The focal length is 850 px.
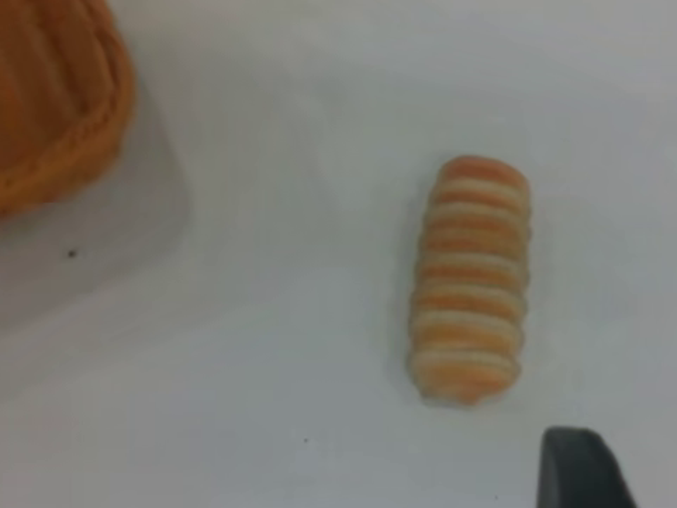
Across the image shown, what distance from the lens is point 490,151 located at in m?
0.54

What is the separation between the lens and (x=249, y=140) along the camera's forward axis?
540 mm

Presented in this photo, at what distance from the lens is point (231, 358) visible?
18.87 inches

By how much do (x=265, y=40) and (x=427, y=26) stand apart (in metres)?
0.11

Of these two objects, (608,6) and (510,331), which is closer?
(510,331)

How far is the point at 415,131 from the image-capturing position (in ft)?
1.79

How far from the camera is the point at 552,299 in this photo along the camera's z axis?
0.50m

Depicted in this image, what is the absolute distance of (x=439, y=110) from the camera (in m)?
0.55

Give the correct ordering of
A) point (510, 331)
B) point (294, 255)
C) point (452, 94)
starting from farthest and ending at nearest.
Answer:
point (452, 94)
point (294, 255)
point (510, 331)

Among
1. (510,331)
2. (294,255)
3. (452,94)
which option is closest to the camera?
(510,331)

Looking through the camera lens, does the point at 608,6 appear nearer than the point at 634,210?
No

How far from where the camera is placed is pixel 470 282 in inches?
18.00

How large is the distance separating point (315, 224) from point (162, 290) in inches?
3.86

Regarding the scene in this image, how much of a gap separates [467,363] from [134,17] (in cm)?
32.5

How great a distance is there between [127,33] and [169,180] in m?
0.12

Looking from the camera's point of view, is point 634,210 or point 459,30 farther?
point 459,30

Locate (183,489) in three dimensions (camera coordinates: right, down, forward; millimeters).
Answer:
(-81, 123, 449)

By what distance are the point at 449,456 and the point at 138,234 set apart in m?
0.22

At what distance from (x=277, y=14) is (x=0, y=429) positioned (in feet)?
1.03

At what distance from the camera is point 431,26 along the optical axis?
580 millimetres

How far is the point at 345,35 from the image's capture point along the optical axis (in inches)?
22.65

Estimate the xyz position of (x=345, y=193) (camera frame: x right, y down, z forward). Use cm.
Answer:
(0.4, -3.7, 52.5)

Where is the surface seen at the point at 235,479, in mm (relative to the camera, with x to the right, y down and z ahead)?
(-54, 119, 451)
